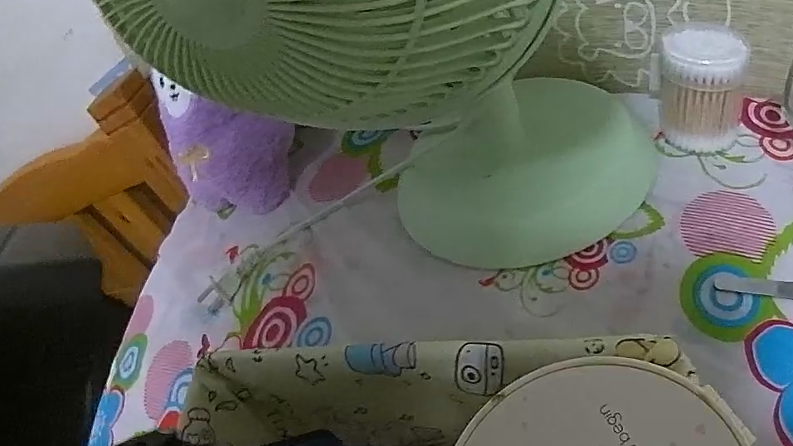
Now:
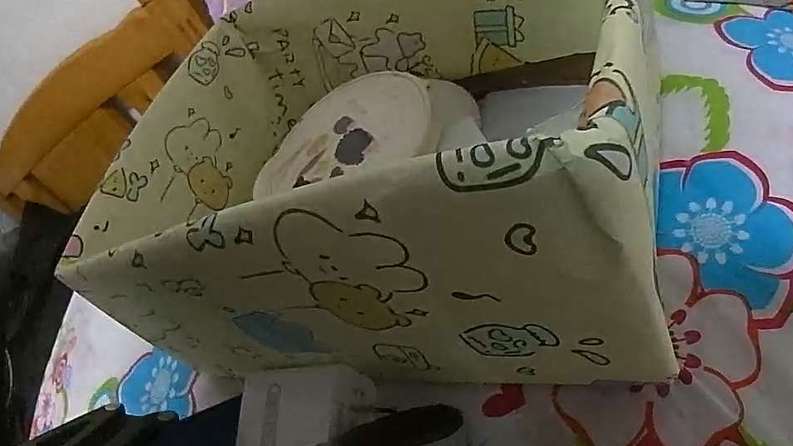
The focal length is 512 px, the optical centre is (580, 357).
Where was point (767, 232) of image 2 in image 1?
out of view
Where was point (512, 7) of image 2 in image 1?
hidden
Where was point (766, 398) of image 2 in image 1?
out of view
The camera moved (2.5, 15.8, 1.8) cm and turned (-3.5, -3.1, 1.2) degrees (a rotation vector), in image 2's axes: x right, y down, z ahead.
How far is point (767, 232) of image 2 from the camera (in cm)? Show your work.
In image 1: out of view, so can't triangulate
Depth by eye ~ 17.3 cm
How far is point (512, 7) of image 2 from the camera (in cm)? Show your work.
In image 1: hidden, so can't triangulate
Depth by eye ~ 17.1 cm
